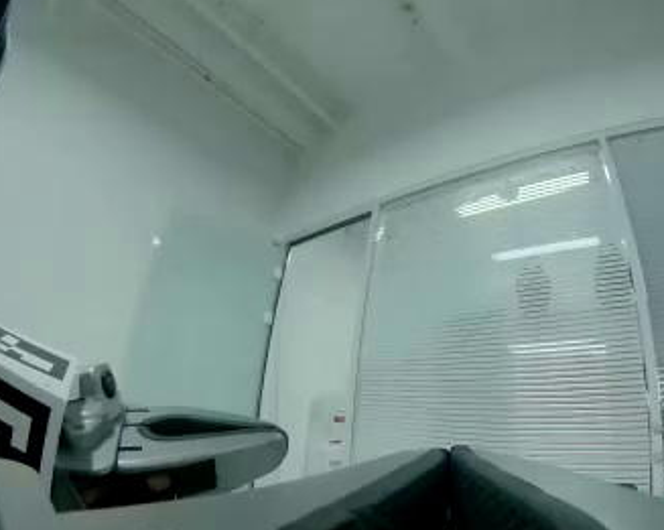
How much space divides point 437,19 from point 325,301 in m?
2.142

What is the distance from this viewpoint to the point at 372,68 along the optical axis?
2.318 meters

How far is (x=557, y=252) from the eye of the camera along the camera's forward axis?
1007 mm

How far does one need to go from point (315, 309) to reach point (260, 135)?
169.6 cm

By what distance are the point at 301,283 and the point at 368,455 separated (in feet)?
4.697

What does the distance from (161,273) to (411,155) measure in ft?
5.884

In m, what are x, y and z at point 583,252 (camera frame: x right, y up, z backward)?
(0.956, 0.067, -0.920)

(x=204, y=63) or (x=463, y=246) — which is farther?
(x=204, y=63)

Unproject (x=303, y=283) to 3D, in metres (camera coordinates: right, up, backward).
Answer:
(-0.221, -0.139, -2.465)

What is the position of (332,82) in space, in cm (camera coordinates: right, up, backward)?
(-7.9, 156.8, -255.5)

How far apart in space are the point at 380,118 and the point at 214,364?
218.2cm

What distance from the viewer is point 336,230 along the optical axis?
7.607 ft

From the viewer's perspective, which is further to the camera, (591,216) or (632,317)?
(591,216)

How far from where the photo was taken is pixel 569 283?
928 millimetres

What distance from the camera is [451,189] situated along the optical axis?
156.8cm

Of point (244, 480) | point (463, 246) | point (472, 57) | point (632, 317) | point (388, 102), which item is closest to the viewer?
point (244, 480)

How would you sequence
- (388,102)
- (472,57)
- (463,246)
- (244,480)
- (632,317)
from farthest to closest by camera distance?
(388,102) > (472,57) > (463,246) > (632,317) > (244,480)

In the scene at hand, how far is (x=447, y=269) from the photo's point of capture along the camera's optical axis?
1395 millimetres

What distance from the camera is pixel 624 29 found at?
102.1 centimetres

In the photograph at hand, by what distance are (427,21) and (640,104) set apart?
1.560m

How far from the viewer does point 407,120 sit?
2071 mm

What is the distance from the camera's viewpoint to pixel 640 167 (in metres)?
0.818

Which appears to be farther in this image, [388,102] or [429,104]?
[388,102]
